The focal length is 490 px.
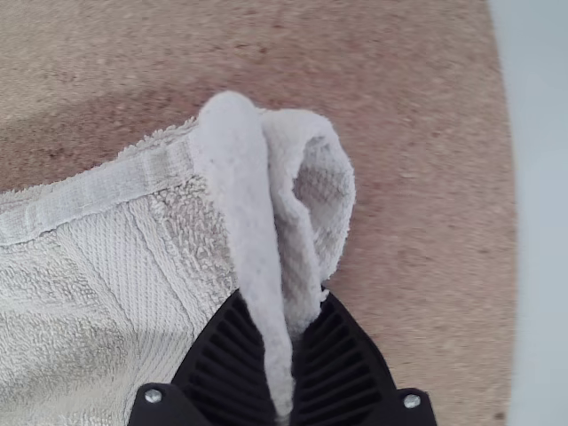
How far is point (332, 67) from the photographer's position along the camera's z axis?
0.391 feet

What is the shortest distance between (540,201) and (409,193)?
0.038 meters

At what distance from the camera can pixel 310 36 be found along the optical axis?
119mm

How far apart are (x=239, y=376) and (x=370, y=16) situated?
96 millimetres

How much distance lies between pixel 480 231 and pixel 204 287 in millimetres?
74

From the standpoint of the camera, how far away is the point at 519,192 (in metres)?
0.117

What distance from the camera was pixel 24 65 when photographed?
0.132 metres

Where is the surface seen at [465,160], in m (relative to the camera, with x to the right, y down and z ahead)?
(0.045, -0.016, 0.118)

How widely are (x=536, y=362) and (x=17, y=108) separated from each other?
183 millimetres

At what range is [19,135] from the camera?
0.446 ft

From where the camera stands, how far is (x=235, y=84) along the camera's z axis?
0.124 m

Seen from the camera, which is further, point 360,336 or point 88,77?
point 88,77

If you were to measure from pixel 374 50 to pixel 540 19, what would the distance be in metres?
0.052

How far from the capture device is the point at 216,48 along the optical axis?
12.3 centimetres

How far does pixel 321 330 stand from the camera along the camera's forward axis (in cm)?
11.6

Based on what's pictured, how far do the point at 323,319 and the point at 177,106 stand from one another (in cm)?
6.8

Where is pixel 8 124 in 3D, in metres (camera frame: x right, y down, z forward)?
(-0.096, -0.034, 0.136)

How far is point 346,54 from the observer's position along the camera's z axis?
11.8 cm

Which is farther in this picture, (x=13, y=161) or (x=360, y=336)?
(x=13, y=161)

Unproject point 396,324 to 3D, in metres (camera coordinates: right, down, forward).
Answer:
(0.028, 0.027, 0.126)
